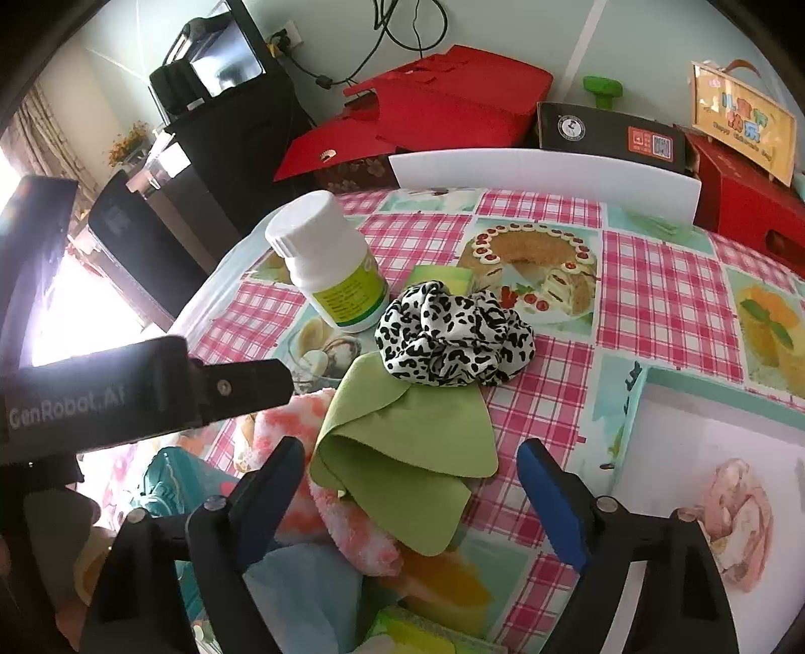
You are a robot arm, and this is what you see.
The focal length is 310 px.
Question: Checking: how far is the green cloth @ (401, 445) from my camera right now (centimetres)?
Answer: 13.2 cm or so.

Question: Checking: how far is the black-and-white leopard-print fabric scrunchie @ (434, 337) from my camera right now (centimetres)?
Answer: 15.1 cm or so.

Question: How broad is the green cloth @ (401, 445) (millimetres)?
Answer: Best guess: 70 mm.

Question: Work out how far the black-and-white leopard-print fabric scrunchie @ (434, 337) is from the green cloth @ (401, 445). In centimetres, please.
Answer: The distance is about 5.5 cm.

